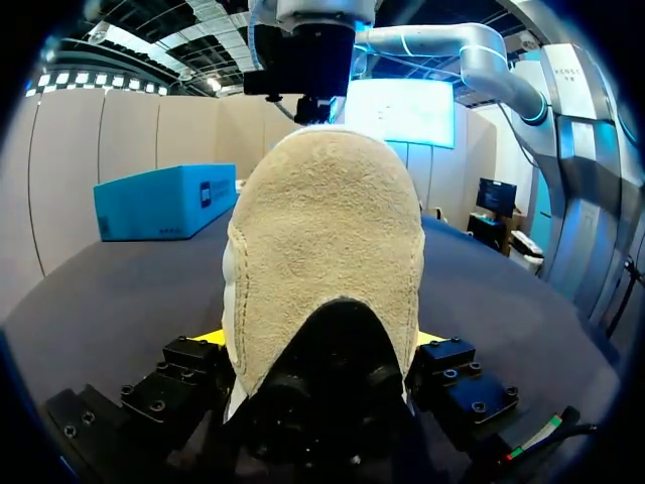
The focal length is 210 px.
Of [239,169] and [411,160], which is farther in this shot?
[239,169]

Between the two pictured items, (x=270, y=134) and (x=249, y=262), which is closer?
(x=249, y=262)

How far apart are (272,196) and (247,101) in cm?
279.9

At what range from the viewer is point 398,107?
5.026 ft

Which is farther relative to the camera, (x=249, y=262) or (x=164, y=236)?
(x=164, y=236)

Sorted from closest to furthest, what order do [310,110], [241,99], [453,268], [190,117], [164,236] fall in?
[310,110]
[453,268]
[164,236]
[190,117]
[241,99]

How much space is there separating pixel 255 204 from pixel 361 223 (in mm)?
40

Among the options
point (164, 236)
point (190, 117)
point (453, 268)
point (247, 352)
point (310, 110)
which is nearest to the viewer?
point (247, 352)

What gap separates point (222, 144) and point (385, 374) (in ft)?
9.550

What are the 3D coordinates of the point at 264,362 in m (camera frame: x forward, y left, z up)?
(0.069, 0.021, -0.043)

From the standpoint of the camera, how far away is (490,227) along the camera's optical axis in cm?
178.2

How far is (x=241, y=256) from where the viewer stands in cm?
7.4

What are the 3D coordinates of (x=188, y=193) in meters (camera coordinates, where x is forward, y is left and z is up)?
(0.342, 0.251, 0.103)

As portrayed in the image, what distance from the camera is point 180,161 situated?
1.991 m

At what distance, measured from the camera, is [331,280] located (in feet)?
0.241

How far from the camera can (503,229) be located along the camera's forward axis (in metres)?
1.752

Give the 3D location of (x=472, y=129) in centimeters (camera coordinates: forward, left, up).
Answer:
(179.4, -182.8, 141.8)

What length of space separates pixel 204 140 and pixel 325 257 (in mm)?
2859

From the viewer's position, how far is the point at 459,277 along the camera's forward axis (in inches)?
9.95

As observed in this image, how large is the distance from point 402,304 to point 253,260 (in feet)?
0.189

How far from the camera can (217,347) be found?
7.5cm

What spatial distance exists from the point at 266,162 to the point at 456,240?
46.6cm

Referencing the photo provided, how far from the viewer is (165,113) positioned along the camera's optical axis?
61.95 inches
